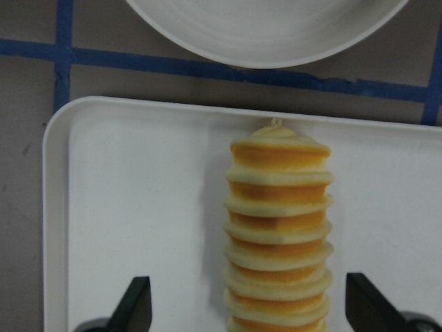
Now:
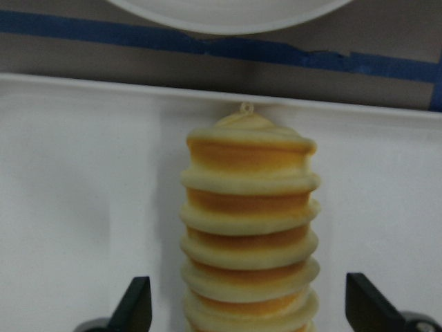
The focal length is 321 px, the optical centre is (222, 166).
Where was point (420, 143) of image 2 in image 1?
[416, 151]
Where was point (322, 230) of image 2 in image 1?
[336, 222]
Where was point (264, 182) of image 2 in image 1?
[291, 176]
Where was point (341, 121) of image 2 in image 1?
[350, 133]
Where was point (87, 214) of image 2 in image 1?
[148, 205]
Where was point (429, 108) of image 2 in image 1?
[421, 122]
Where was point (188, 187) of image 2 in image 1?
[231, 181]
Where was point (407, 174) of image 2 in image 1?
[405, 176]
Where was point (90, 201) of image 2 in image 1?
[151, 195]
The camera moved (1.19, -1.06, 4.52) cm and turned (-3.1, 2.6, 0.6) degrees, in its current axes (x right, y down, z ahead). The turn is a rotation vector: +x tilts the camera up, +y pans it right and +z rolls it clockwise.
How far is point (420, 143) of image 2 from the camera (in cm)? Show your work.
In image 1: (416, 151)
Lens distortion: small
Corrected for the turn = (416, 151) rotated by (3.1, -2.6, -0.6) degrees = (397, 132)
Shift in x = 397 - 420 = -23 px
Pixels from centre = 397 - 222 = 175 px
Depth = (focal length * move right - pixels from centre * move ahead) / shift = (321 * 1.19 - 175 * 4.52) / (-23) = (381.99 - 791) / (-23) = -409.01 / (-23) = 17.8 cm
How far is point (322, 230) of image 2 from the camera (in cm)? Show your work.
In image 1: (336, 222)
Lens distortion: small
Corrected for the turn = (336, 222) rotated by (3.1, -2.6, -0.6) degrees = (320, 202)
Shift in y = 202 - 230 = -28 px
Pixels from centre = 202 - 166 = 36 px
Depth = (focal length * move down - pixels from centre * move ahead) / shift = (321 * (-1.06) - 36 * 4.52) / (-28) = (-340.26 - 162.72) / (-28) = -502.98 / (-28) = 18.0 cm
